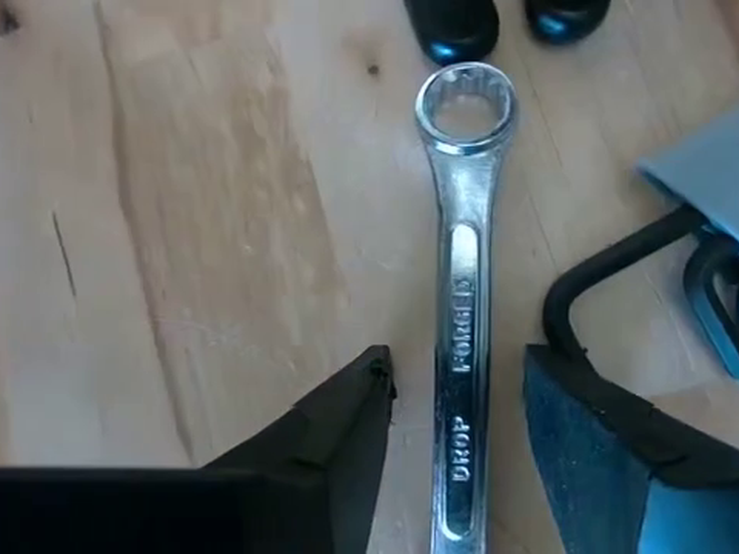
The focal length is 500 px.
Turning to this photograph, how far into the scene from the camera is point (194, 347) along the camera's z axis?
113 millimetres

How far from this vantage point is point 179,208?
117 mm

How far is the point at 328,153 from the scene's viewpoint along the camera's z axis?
111mm

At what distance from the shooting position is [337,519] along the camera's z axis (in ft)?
0.20

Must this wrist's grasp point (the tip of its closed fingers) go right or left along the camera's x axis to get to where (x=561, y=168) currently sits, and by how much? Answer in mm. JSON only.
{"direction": "right", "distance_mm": 20}

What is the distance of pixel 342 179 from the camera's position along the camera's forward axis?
0.362 ft

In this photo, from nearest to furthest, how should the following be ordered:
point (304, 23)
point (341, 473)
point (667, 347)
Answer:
point (341, 473), point (667, 347), point (304, 23)

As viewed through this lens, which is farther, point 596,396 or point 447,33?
point 447,33

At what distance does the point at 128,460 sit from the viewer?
0.11 metres

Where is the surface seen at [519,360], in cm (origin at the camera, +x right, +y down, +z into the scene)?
(3.1, 1.7, 10.0)

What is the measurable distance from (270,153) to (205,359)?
0.05m

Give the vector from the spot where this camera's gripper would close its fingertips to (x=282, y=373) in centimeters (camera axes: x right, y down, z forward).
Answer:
(-3.9, 0.1, 0.1)

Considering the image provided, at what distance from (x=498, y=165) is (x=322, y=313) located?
4.8 centimetres

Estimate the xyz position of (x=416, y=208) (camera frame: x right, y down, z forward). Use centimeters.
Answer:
(1.0, -1.5, 10.6)

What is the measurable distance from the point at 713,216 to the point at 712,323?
2.1cm

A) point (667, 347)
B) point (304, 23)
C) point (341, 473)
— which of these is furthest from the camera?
point (304, 23)

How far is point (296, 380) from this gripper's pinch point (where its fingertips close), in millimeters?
36

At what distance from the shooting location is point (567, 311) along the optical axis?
0.317ft

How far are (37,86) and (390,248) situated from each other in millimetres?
95

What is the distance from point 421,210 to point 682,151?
0.05m

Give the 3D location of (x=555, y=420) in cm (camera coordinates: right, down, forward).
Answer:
(3.2, 2.5, 8.3)

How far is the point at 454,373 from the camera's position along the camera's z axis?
0.320ft

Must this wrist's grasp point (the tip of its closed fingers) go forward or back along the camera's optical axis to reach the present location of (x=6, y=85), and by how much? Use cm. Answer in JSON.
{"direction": "forward", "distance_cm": 2.1}

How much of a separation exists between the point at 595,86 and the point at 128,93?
0.11m

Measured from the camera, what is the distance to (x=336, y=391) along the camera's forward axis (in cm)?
8.1

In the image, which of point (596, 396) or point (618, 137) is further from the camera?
point (618, 137)

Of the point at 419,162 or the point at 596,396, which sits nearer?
the point at 596,396
